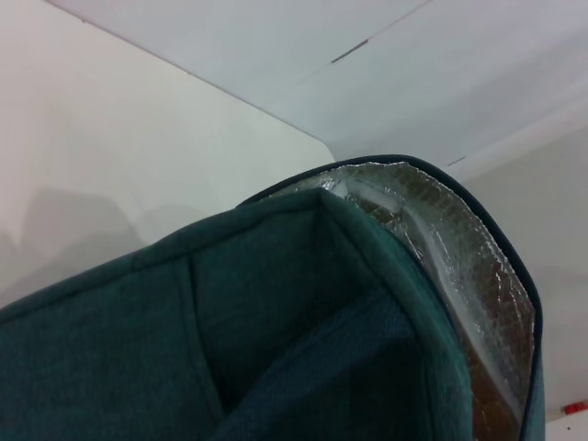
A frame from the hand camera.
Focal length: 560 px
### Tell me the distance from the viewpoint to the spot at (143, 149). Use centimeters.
39.8cm.

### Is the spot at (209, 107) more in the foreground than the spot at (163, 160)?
No.

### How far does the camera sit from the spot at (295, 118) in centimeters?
70.8cm.

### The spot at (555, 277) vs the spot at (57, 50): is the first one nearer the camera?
No.

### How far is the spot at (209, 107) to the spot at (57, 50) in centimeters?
18.4cm.

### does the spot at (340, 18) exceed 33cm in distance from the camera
Yes.

